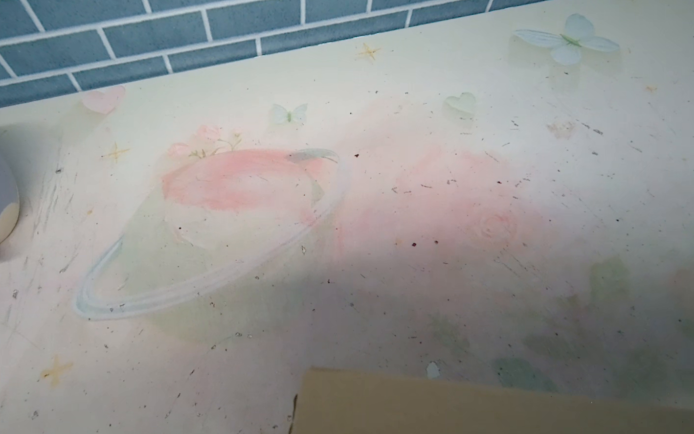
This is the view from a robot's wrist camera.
> How far off is the surface at (263,393) from whoever took this picture?
I'd estimate 0.222 m.
> quick check: the surface at (663,120) or the surface at (397,157) closer to cam?
Going with the surface at (397,157).
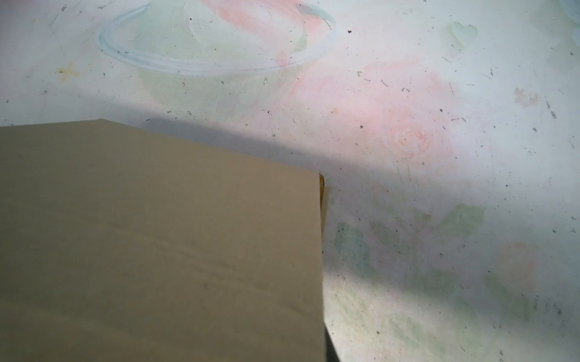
> How far off is the surface at (153,81) from whoever took this picture?
I'd estimate 0.228 m.
> quick check: the surface at (373,27) or the surface at (446,294) closer to cam?
Going with the surface at (446,294).
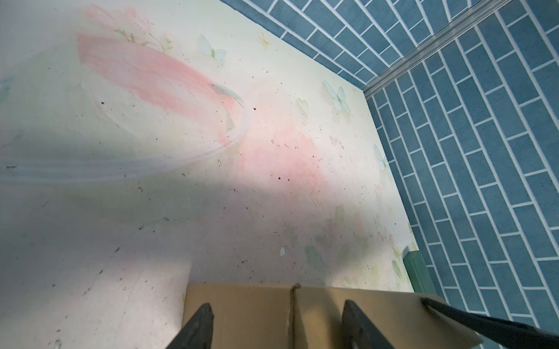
> How far off is the surface at (132,317) from whoever took this picture?
I'd estimate 0.152 m.
> quick check: the surface at (168,16) or the surface at (142,300) closer to cam?
Going with the surface at (142,300).
